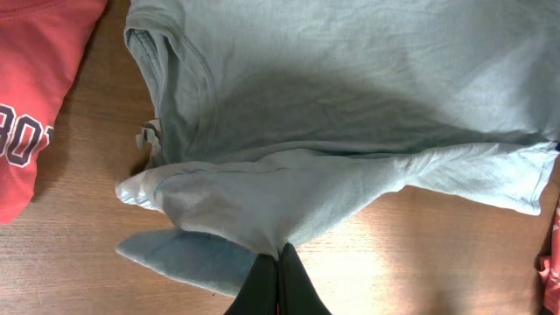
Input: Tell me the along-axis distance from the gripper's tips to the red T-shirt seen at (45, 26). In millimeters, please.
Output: approximately 175 mm
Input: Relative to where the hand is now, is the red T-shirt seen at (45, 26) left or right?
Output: left
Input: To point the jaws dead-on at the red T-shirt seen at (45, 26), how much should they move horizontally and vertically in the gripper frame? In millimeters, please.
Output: left: 186 mm, up: 68 mm
